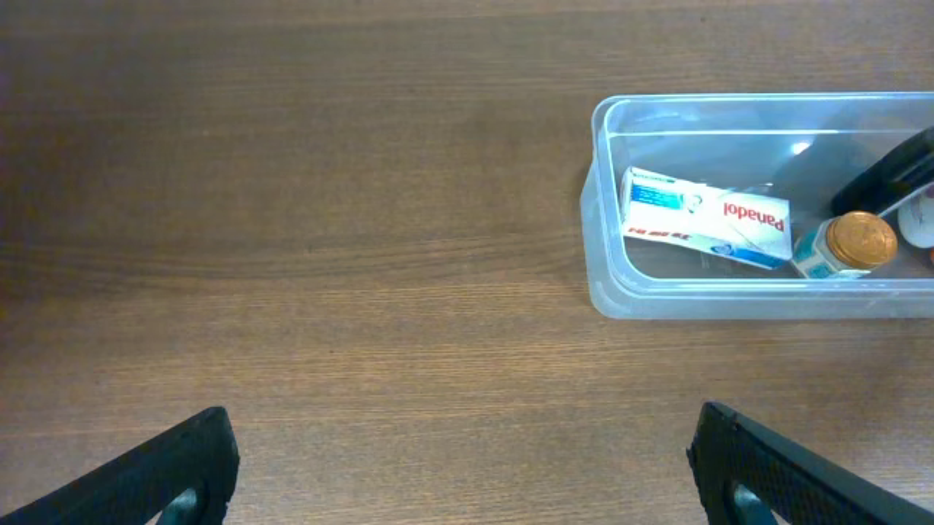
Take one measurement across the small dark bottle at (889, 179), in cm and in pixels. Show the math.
Physical size ≈ 3.1 cm
Edges: (877, 162), (903, 199)
Apparent size = √((903 − 877)² + (199 − 162)²) = 45 px
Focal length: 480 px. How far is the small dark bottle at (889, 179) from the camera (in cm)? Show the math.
Distance from the camera = focal length × physical size / apparent size = 480 × 3.1 / 45 = 33.1 cm
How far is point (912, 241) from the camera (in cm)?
36.2
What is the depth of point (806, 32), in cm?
45.8
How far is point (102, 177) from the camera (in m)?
0.399
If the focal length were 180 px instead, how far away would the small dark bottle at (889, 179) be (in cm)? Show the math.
Distance from the camera = focal length × physical size / apparent size = 180 × 3.1 / 45 = 12.4 cm
